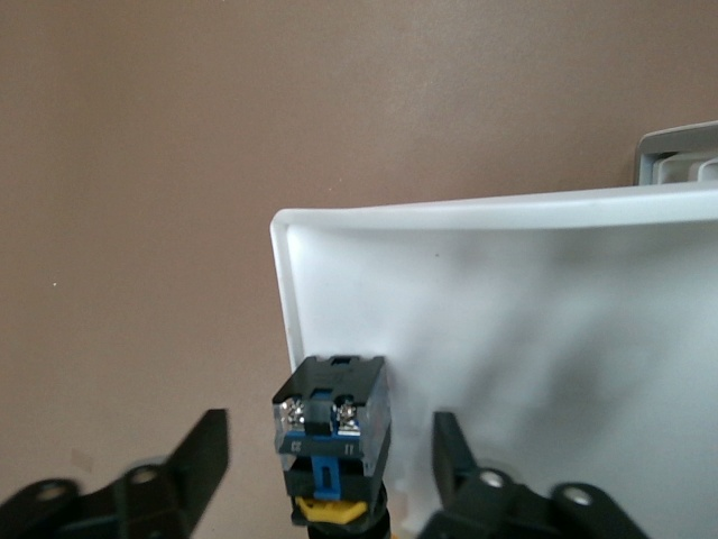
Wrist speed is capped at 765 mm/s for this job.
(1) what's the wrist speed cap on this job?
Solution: The wrist speed is capped at 765 mm/s.
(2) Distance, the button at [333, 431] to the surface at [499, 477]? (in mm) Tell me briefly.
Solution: ~48 millimetres
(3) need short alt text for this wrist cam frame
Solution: Gripper over switch part by white tray
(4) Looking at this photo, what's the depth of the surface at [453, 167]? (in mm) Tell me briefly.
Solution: Somewhere near 338 millimetres.
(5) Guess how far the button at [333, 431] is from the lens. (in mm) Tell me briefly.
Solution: Close to 130 millimetres.
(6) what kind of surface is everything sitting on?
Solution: It's a plain, smooth brown surface with a slight sheen.
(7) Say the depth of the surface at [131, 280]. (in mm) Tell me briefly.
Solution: Depth: 427 millimetres.
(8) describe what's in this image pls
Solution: Two black gripper fingers sit either side of a small black, blue and yellow electrical part with screw terminals, next to a white tray on a brown surface.
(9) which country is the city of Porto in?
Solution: Porto is in Portugal.
